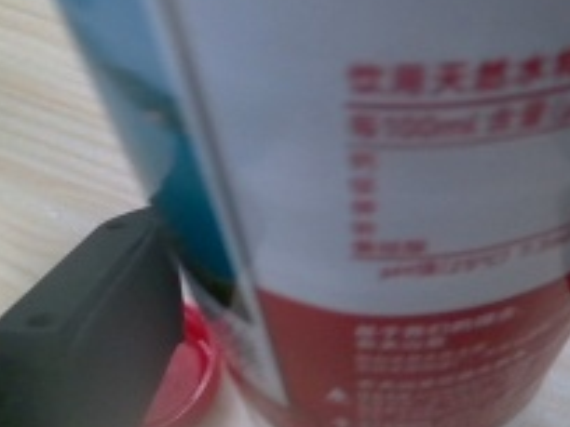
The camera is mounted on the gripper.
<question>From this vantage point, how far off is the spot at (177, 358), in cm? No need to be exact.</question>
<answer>roughly 15cm</answer>
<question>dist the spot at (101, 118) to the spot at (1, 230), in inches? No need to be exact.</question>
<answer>roughly 2in</answer>
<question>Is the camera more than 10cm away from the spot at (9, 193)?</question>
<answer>yes</answer>
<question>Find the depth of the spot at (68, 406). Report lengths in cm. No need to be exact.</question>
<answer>roughly 7cm</answer>
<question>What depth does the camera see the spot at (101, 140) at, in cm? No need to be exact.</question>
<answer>roughly 20cm</answer>
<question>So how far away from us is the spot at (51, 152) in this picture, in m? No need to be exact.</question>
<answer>roughly 0.20m</answer>
